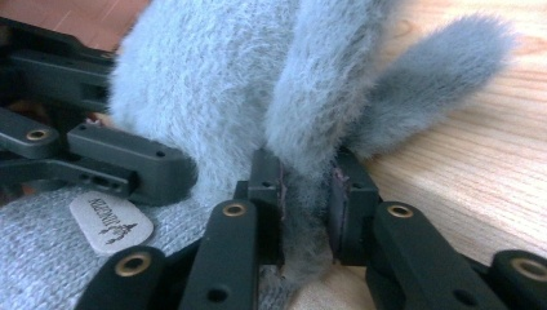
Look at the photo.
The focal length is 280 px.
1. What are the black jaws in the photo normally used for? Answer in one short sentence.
They are used to grip and hold objects.
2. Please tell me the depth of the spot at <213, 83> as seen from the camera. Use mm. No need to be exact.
89 millimeters
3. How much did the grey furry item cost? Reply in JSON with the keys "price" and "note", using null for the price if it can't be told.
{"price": null, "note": "The photo doesn't show what it cost."}
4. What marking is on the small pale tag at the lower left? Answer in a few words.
Dark lettering and a small dark design
